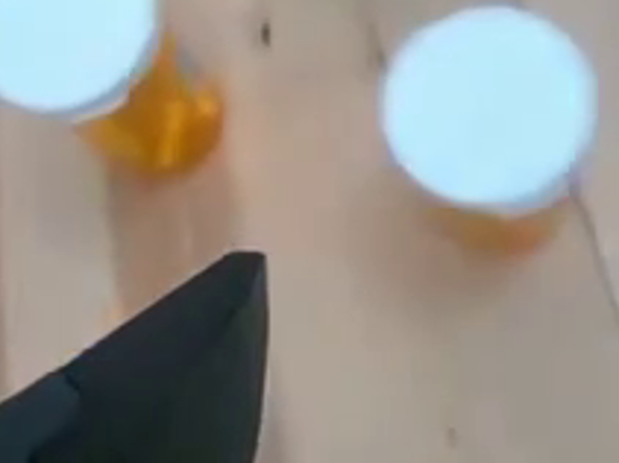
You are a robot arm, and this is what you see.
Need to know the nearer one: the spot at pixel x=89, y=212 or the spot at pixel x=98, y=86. spot at pixel x=98, y=86
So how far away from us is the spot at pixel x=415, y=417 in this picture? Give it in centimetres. 25.2
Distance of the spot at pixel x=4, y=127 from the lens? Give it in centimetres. 29.8
